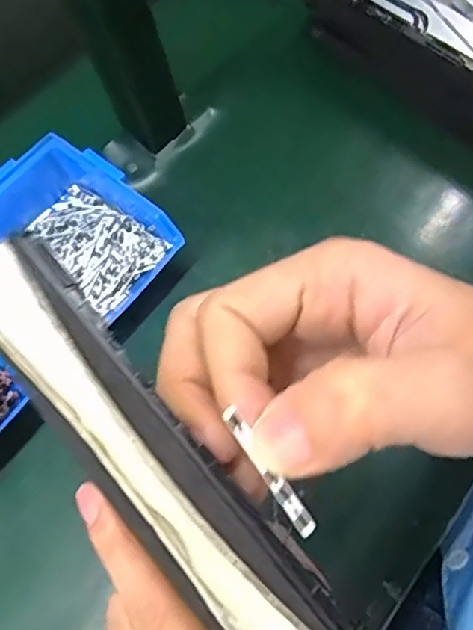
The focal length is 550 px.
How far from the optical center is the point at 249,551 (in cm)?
15.2

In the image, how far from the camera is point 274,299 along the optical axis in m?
0.17

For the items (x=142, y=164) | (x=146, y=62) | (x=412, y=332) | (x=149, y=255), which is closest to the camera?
(x=412, y=332)

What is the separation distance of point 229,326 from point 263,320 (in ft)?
0.03

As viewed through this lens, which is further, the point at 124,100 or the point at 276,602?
the point at 124,100

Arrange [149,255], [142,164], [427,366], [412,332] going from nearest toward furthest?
[427,366] → [412,332] → [149,255] → [142,164]

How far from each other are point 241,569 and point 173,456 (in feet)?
0.10

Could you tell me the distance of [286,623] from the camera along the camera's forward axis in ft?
0.48

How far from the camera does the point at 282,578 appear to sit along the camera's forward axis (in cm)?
15.2

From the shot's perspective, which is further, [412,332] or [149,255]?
[149,255]

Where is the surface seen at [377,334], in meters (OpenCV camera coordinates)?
(0.042, 0.006, 0.163)

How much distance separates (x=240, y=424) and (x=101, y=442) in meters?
0.04

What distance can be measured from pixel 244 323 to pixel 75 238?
0.32 m

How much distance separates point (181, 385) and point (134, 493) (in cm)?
3.6

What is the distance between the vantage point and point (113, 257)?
438 millimetres

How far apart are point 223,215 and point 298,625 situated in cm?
36.3

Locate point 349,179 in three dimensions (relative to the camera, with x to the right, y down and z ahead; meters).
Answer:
(0.117, -0.140, 0.553)

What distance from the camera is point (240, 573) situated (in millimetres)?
148

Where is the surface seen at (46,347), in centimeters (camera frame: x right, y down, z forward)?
(-5.0, 0.8, 15.4)

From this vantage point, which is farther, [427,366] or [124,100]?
[124,100]

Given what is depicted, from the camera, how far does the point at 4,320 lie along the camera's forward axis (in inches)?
6.05

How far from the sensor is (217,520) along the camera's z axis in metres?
0.15

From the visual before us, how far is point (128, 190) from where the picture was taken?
1.333 feet
